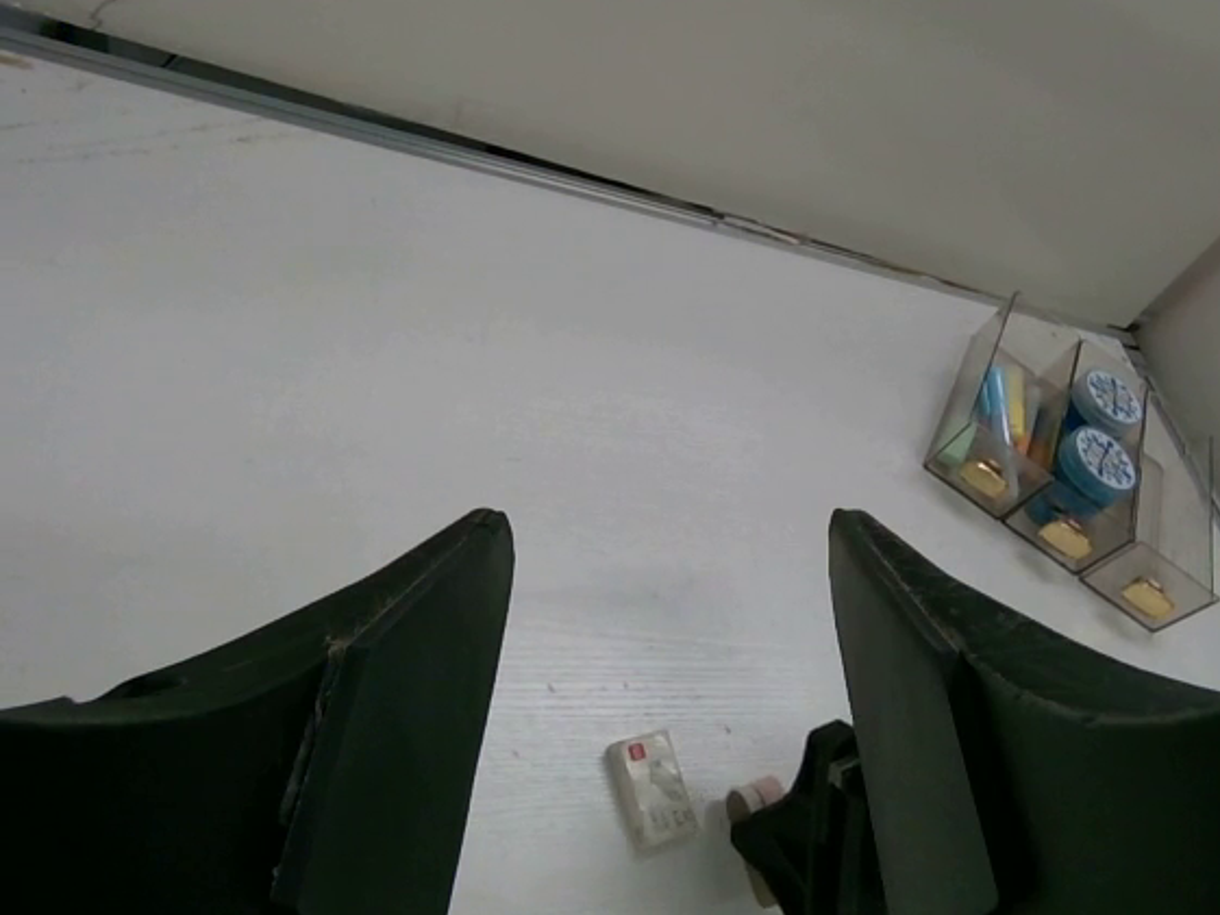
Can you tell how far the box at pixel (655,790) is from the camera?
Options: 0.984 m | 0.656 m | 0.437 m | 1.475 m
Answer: 0.437 m
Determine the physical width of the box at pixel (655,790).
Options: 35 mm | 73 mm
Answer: 35 mm
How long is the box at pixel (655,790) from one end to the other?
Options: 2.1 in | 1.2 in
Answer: 2.1 in
